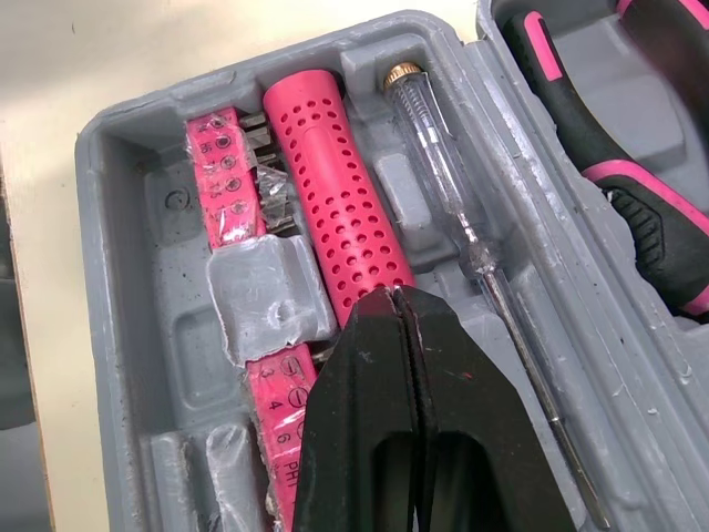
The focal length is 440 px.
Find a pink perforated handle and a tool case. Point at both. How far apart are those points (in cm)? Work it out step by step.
Pink perforated handle: pixel (360, 254), depth ≈ 11.2 cm
Tool case: pixel (624, 362), depth ≈ 9.8 cm
Difference in the image plane ≈ 6.5 cm
Depth difference = 11.2 - 9.8 = 1.4 cm
Straight-line distance = √(difference in the image plane² + depth difference²) = √(6.5² + 1.4²) = 6.6 cm
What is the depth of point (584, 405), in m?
0.098
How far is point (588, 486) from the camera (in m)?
0.094
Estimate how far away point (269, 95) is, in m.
0.133
